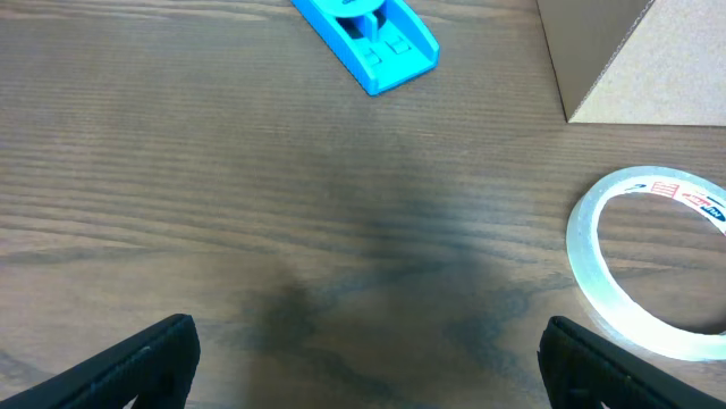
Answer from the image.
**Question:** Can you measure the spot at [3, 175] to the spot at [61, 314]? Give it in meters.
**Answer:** Close to 0.102 metres.

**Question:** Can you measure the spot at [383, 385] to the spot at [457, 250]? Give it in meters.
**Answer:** Close to 0.072 metres.

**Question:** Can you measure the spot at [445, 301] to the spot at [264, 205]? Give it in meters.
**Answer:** Close to 0.106 metres.

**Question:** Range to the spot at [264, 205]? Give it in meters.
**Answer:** Looks like 0.199 metres.

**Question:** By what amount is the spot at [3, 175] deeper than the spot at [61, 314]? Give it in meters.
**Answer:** It's 0.037 metres deeper.

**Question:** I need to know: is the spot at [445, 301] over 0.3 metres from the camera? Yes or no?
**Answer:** no

